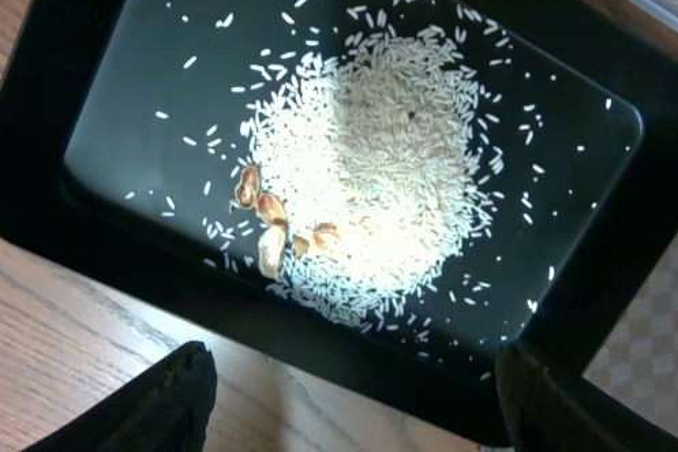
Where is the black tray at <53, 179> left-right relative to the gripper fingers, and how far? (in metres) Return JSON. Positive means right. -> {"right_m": -0.14}
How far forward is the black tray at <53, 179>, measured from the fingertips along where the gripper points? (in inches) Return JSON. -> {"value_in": 5}
